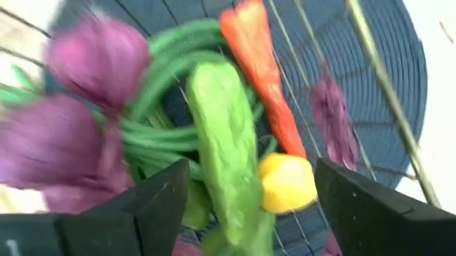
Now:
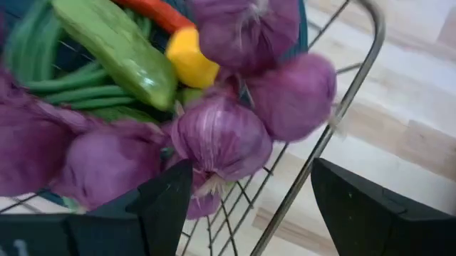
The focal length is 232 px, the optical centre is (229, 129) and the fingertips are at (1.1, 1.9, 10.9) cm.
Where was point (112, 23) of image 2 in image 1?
[236, 129]
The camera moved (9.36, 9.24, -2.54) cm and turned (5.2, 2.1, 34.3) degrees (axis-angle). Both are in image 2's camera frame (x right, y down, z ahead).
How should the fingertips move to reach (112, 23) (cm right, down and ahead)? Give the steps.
In image 1: (236, 129)
Lens distortion: small
With the camera's turn undone = (236, 129) rotated by (-5.2, -2.1, -34.3) degrees = (233, 147)
Parallax in y = 147 - 23 = 124 px
Pixels from centre = 147 - 129 = 18 px
Depth = (focal length * move down - pixels from centre * move ahead) / parallax = (232 * 9.24 - 18 * (-2.54)) / 124 = (2143.68 - (-45.72)) / 124 = 2189.4 / 124 = 17.7 cm
Right of the camera = (x - centre x) * depth / focal length = (112 - 229) * 17.7 / 232 = -8.9 cm
Down from the camera = (y - centre y) * depth / focal length = (23 - 129) * 17.7 / 232 = -8.1 cm
Offset = (right, down, depth) - fingertips = (-8.9, -8.1, 17.7) - (1.1, 1.9, 10.9) = (-10.0, -10.0, 6.8) cm
Between the fingers? no
